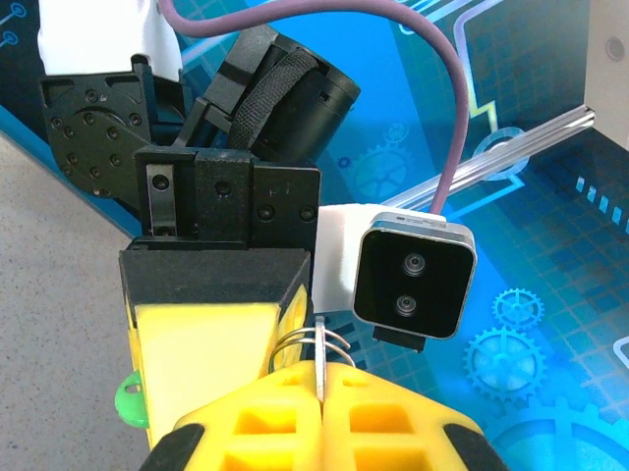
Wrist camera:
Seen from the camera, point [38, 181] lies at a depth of 23.1 in.
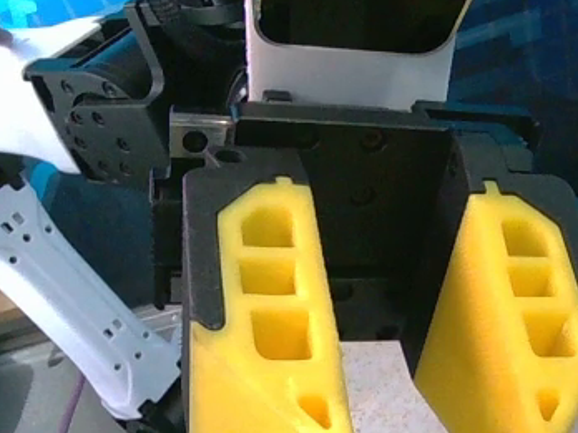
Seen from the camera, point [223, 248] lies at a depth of 4.8 in.
